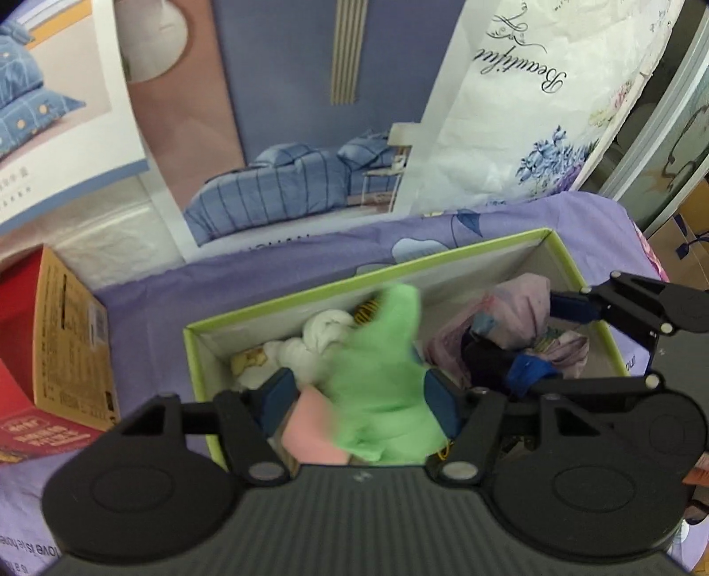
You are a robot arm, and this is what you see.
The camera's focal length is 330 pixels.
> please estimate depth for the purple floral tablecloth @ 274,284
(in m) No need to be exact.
Roughly 0.28 m.
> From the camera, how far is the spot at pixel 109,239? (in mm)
It's 200 mm away.
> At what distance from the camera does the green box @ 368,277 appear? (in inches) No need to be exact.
The camera is 8 in from the green box @ 368,277.
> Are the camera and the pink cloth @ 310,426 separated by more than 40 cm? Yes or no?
no
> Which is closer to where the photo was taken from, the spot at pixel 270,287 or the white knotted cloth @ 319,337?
The white knotted cloth @ 319,337, it seems.
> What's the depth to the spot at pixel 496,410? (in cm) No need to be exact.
9 cm or so.
